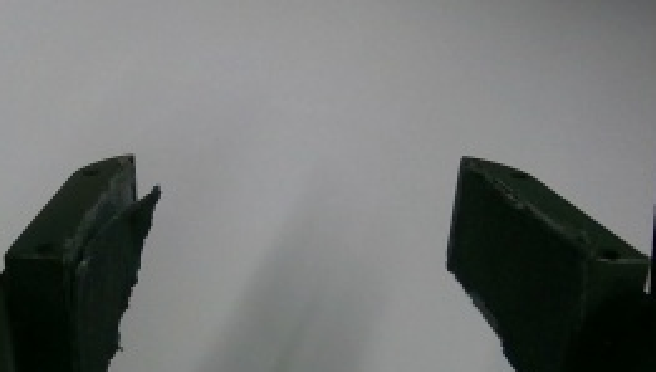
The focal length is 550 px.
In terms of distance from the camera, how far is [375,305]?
0.19m

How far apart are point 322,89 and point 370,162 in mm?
41

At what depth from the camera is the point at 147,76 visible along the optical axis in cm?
22.6

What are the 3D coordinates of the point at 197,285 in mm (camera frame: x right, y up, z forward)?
(-45, -34, 182)

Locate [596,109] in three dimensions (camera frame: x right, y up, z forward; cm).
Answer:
(11.8, 3.5, 26.1)

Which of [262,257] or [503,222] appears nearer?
[503,222]

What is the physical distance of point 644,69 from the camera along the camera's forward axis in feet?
0.92

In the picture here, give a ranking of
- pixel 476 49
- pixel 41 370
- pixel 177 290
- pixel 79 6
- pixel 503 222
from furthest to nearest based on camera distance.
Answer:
pixel 476 49 > pixel 79 6 > pixel 177 290 > pixel 503 222 > pixel 41 370

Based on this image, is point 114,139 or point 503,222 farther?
point 114,139

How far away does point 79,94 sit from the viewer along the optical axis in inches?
8.45

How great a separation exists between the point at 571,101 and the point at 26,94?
23.9 centimetres

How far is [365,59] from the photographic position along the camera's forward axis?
0.25 meters

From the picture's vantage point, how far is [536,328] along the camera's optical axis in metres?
0.08

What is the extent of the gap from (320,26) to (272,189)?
0.10 meters

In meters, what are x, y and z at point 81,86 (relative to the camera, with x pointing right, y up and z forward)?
(-0.104, 0.042, 0.216)

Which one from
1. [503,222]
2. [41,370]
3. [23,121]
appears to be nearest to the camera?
[41,370]

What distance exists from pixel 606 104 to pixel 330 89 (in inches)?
4.95

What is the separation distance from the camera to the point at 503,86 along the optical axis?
0.850 ft

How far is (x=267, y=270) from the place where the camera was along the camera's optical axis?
190 millimetres

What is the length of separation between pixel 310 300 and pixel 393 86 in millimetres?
107

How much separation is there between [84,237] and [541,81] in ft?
0.78

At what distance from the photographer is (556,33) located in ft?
0.93

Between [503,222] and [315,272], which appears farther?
[315,272]
